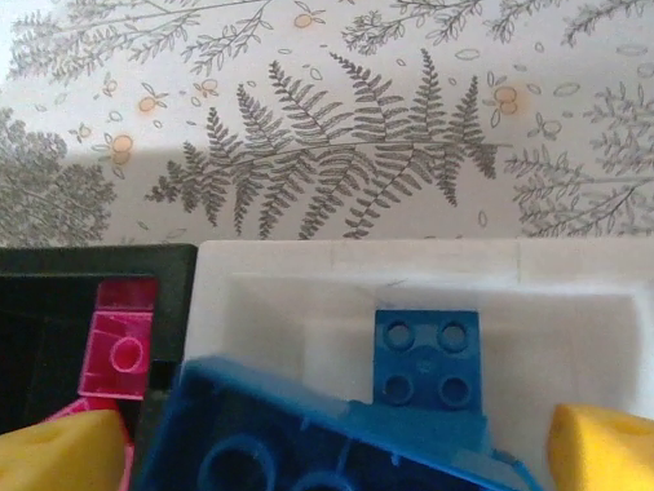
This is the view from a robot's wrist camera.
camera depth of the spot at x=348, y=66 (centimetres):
24
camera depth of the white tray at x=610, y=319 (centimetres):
13
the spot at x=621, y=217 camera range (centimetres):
19
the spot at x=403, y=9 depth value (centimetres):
24
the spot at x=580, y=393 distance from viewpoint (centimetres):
17
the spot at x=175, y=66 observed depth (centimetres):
26
